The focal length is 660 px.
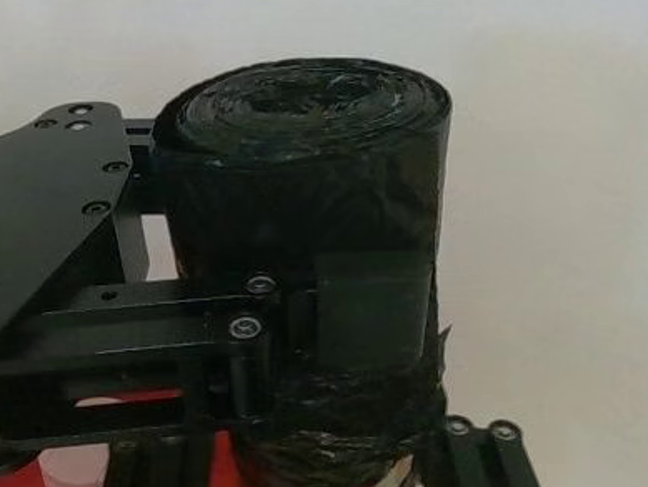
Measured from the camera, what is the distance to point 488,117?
0.225m

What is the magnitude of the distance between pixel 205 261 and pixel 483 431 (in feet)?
0.269

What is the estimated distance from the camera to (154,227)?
350 mm

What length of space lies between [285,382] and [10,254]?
5.2 centimetres

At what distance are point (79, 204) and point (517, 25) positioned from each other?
0.496 ft

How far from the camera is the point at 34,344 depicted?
0.287 feet

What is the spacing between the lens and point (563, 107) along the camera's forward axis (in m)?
0.210

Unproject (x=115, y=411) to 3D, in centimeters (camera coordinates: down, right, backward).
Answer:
(2.9, -3.6, -11.2)

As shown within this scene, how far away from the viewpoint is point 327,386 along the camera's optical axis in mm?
121

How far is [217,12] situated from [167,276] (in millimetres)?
155

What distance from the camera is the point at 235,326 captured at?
104mm

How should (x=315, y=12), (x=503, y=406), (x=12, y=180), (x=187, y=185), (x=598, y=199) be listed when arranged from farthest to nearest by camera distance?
(x=503, y=406) > (x=315, y=12) > (x=598, y=199) > (x=12, y=180) > (x=187, y=185)

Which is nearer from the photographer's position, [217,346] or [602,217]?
[217,346]

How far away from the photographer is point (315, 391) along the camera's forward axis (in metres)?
0.121

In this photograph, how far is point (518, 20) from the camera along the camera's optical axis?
0.205 metres

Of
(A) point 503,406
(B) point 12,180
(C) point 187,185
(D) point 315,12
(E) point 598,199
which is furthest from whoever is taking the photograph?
(A) point 503,406

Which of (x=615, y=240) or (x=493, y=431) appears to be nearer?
(x=493, y=431)

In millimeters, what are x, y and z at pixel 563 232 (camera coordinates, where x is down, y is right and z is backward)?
(-4, 82, -230)

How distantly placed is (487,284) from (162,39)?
0.570 feet

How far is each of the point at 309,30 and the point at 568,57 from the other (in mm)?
94

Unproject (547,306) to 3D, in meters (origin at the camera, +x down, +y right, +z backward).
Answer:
(0.023, 0.082, -0.247)

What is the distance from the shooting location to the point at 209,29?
0.270m

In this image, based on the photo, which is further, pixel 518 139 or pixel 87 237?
pixel 518 139
